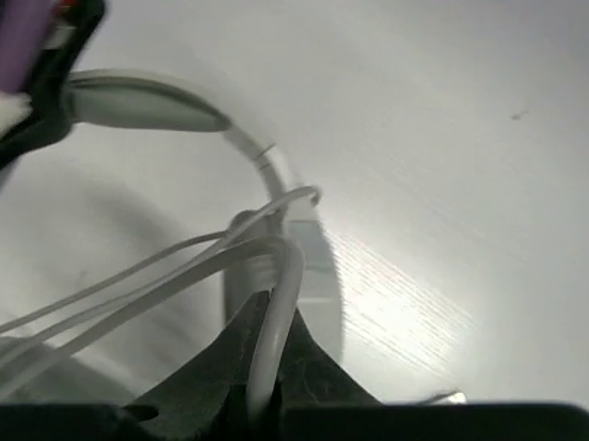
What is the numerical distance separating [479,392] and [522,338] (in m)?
0.059

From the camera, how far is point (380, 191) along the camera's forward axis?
46.2 centimetres

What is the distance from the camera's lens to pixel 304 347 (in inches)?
4.04

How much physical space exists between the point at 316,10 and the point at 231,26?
0.243ft

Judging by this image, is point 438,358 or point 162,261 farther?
point 438,358

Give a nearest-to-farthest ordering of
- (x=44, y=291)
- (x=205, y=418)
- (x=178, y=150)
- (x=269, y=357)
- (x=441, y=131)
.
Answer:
(x=205, y=418) < (x=269, y=357) < (x=44, y=291) < (x=178, y=150) < (x=441, y=131)

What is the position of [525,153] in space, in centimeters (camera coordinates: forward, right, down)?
(50.1, 20.1, -5.8)

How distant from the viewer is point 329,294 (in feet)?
0.782

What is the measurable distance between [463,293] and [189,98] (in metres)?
0.292

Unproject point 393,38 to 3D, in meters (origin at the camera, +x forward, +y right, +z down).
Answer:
(0.495, 0.085, -0.156)

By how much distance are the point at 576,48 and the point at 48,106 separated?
48.8cm

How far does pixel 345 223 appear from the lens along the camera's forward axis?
45.0cm

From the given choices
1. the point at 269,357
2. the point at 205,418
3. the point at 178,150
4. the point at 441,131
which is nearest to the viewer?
the point at 205,418

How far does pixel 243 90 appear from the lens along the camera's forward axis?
0.454 meters

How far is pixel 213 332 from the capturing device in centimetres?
41.1

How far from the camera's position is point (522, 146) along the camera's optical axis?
50.1 cm

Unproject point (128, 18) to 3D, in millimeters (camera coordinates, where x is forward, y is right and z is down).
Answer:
(445, -129, -157)

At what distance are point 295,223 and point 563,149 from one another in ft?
1.141

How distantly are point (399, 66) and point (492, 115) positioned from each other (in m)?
0.093

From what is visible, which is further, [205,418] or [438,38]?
[438,38]

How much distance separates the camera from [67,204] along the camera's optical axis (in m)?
0.407

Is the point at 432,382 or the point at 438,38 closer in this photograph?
the point at 432,382

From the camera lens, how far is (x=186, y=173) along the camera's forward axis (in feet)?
1.413
